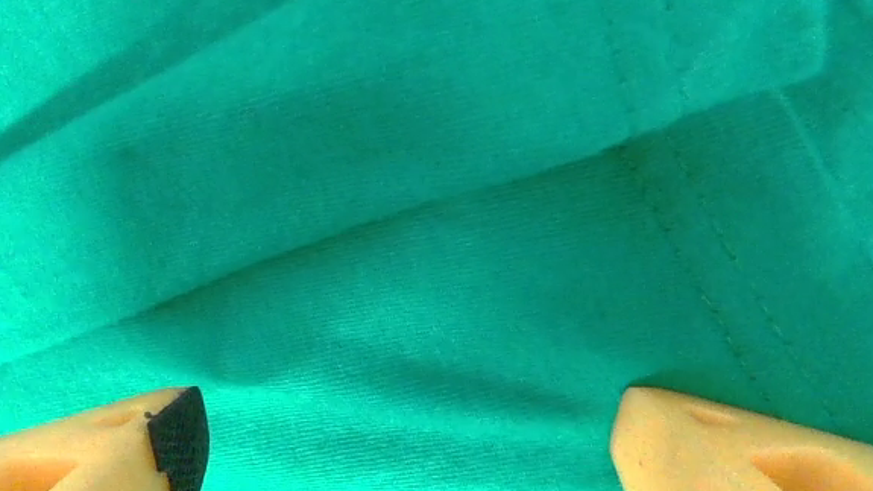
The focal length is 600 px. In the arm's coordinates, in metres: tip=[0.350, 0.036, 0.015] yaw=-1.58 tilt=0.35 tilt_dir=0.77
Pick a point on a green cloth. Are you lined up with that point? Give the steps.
Green cloth: at (412, 139)
Spot straight below the gripper: (414, 417)
Offset right in the image ≈ 0.000 m
Offset up in the image ≈ 0.044 m
Image right, in the arm's axes = (cos(yaw), sin(yaw)) = (cos(-1.58), sin(-1.58)) = (-0.009, -1.000)
Image up, in the arm's axes = (-sin(yaw), cos(yaw)) = (1.000, -0.009)
Move = offset right · image right + offset up · image up = 0.000 · (-0.009, -1.000) + 0.044 · (1.000, -0.009) = (0.044, 0.000) m
Goal = tip + move = (0.350, 0.036) + (0.044, 0.000) = (0.394, 0.036) m
Length of the move = √(0.044² + 0.000²) = 0.044 m
Lined up (within 0.02 m)? 0.044 ≥ 0.02, so no
